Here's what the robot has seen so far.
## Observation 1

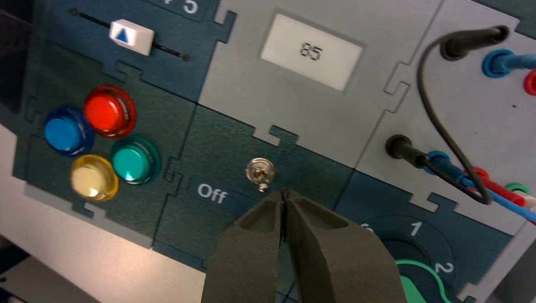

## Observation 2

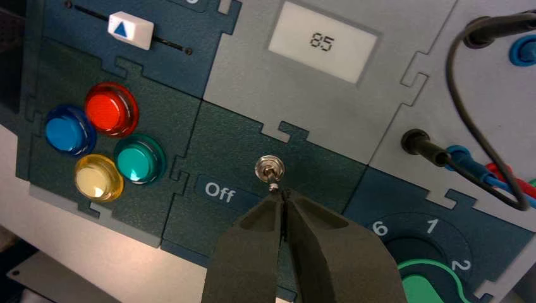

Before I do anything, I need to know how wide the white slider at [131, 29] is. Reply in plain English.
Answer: The white slider at [131, 29] measures 1.4 cm across.
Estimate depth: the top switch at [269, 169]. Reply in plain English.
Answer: Relative to the camera, the top switch at [269, 169] sits at a depth of 15.5 cm.
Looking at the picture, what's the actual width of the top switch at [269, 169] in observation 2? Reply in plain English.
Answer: The physical width of the top switch at [269, 169] in observation 2 comes out to 1.8 cm.
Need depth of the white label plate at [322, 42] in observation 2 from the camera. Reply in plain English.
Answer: The white label plate at [322, 42] in observation 2 has a depth from the camera of 13.5 cm.
